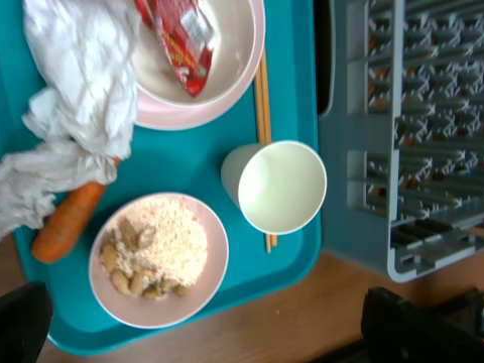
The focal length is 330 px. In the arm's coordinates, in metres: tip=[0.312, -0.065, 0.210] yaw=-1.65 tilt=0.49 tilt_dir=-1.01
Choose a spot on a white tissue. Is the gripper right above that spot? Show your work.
White tissue: at (80, 30)
Spot straight below the gripper: (110, 180)
Error right in the image ≈ -0.022 m
Error up in the image ≈ 0.110 m
Image right, in the arm's axes = (cos(yaw), sin(yaw)) = (cos(-1.65), sin(-1.65)) = (-0.079, -0.997)
Image up, in the arm's axes = (-sin(yaw), cos(yaw)) = (0.997, -0.079)
Move = error right × image right + error up × image up = -0.022 × (-0.079, -0.997) + 0.110 × (0.997, -0.079) = (0.111, 0.013) m
New position = tip + move = (0.312, -0.065) + (0.111, 0.013) = (0.423, -0.052) m
Distance to move = √(0.111² + 0.013²) = 0.112 m
Lined up (within 0.02 m)? 0.112 ≥ 0.02, so no
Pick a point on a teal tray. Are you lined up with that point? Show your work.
Teal tray: at (173, 162)
Spot straight below the gripper: (110, 180)
Error right in the image ≈ 0.059 m
Error up in the image ≈ 0.014 m
Image right, in the arm's axes = (cos(yaw), sin(yaw)) = (cos(-1.65), sin(-1.65)) = (-0.079, -0.997)
Image up, in the arm's axes = (-sin(yaw), cos(yaw)) = (0.997, -0.079)
Move = error right × image right + error up × image up = 0.059 × (-0.079, -0.997) + 0.014 × (0.997, -0.079) = (0.009, -0.060) m
New position = tip + move = (0.312, -0.065) + (0.009, -0.060) = (0.321, -0.125) m
Distance to move = √(0.009² + (-0.060)²) = 0.061 m
Lined up (within 0.02 m)? 0.061 ≥ 0.02, so no
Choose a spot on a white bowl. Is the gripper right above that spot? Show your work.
White bowl: at (225, 77)
Spot straight below the gripper: (110, 180)
Error right in the image ≈ 0.094 m
Error up in the image ≈ 0.091 m
Image right, in the arm's axes = (cos(yaw), sin(yaw)) = (cos(-1.65), sin(-1.65)) = (-0.079, -0.997)
Image up, in the arm's axes = (-sin(yaw), cos(yaw)) = (0.997, -0.079)
Move = error right × image right + error up × image up = 0.094 × (-0.079, -0.997) + 0.091 × (0.997, -0.079) = (0.083, -0.101) m
New position = tip + move = (0.312, -0.065) + (0.083, -0.101) = (0.395, -0.166) m
Distance to move = √(0.083² + (-0.101)²) = 0.131 m
Lined up (within 0.02 m)? 0.131 ≥ 0.02, so no
